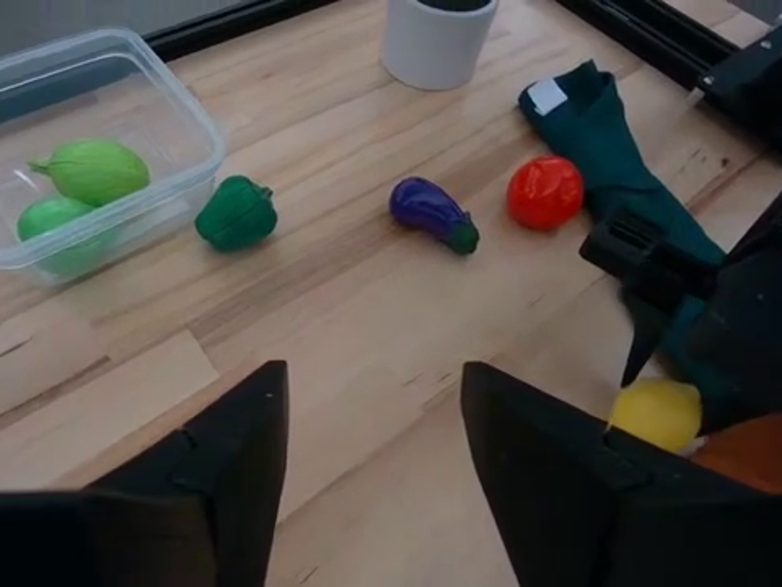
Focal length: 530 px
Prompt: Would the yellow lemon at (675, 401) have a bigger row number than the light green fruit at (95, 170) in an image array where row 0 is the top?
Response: Yes

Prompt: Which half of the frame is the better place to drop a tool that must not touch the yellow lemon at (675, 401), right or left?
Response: Left

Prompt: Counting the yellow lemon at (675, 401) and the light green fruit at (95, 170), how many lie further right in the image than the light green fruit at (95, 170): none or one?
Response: One

